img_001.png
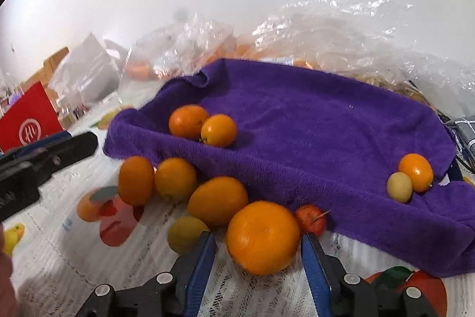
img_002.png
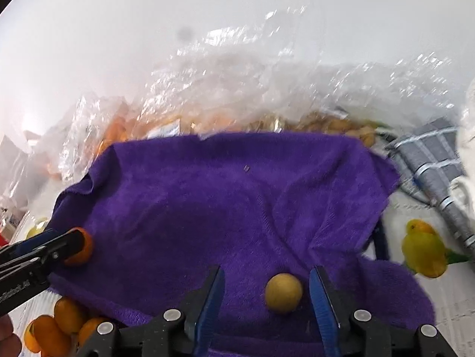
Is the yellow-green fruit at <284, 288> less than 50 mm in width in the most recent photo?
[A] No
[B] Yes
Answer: [B]
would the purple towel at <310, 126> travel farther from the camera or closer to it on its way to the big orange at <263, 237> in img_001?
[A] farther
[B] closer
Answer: [B]
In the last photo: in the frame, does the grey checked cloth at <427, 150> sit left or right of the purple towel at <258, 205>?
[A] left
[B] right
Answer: [B]
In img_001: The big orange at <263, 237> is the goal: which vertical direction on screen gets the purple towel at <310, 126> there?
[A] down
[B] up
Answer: [A]
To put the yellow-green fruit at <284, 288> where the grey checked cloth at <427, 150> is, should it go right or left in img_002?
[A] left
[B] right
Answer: [B]
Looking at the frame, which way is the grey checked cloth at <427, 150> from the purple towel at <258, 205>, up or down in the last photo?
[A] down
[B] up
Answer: [B]
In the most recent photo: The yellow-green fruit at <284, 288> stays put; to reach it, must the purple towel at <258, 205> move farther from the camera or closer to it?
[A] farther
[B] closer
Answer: [B]
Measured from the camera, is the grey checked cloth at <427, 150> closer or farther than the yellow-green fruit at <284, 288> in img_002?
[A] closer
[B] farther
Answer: [B]
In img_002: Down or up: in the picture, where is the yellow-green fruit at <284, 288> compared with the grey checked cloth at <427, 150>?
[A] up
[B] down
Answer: [B]
